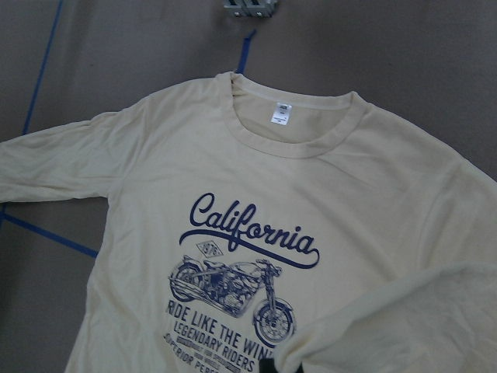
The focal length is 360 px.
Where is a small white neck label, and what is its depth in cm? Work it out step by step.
Pixel: (282, 112)
Opposite edges: (278, 123), (285, 103)
Size in pixels = √((285 - 278)² + (123 - 103)²) = 21 px
True size ≈ 2.6 cm
Distance = focal length × true size / size in pixels = 360 × 2.6 / 21 = 44.6 cm
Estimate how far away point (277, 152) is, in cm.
44.0
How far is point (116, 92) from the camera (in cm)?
56.3
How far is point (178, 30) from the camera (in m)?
0.530
